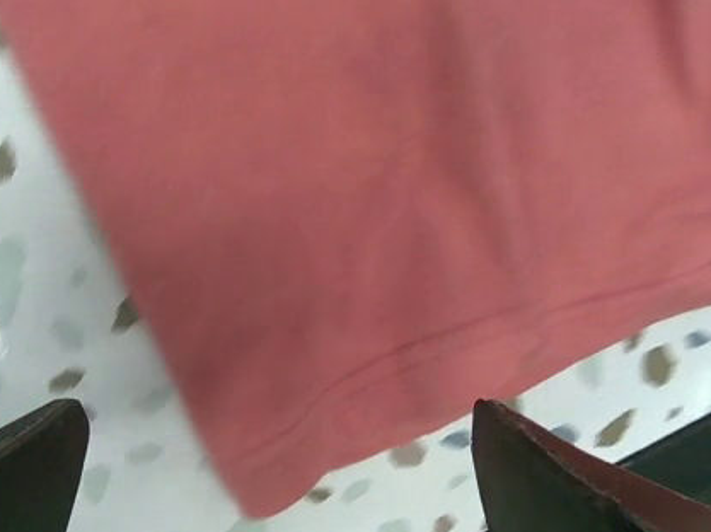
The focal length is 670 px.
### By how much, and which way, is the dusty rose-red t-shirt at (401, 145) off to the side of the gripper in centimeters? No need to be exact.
right: 4

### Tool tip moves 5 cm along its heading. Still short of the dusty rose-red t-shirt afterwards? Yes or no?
yes

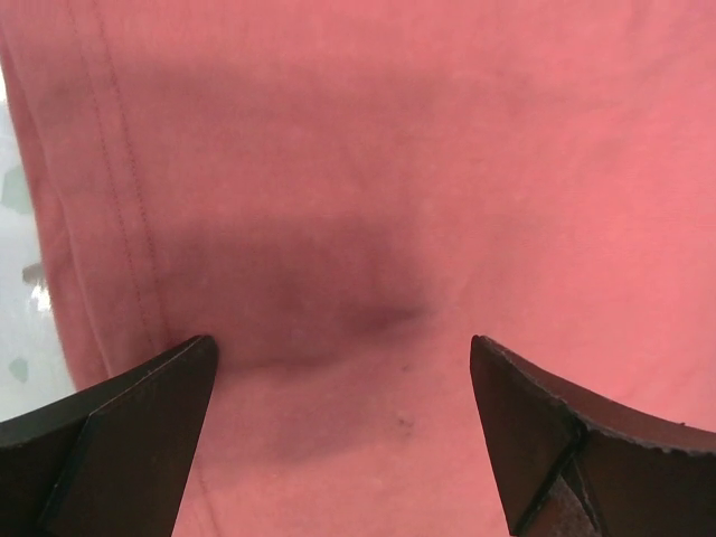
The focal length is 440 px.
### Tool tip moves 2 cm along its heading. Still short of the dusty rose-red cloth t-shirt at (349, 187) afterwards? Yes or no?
yes

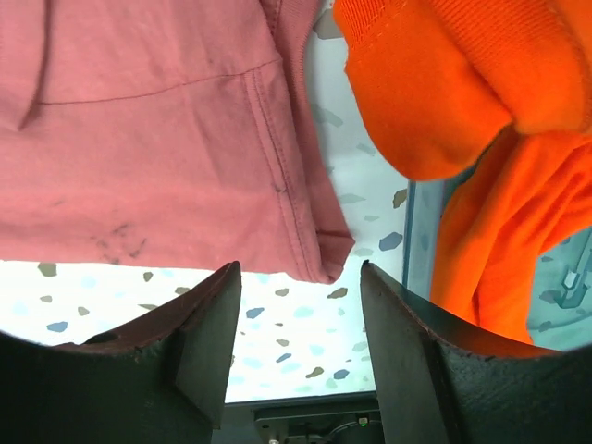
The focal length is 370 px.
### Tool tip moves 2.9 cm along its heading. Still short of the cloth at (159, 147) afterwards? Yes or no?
yes

